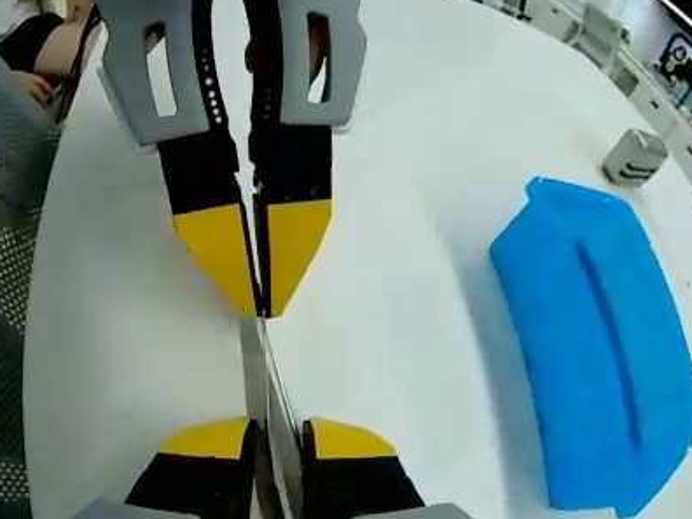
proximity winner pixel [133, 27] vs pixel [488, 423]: pixel [133, 27]
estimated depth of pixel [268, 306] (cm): 13
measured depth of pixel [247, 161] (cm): 18
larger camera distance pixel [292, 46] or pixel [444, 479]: pixel [444, 479]
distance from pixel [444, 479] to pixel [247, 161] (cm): 18
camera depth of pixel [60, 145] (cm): 15
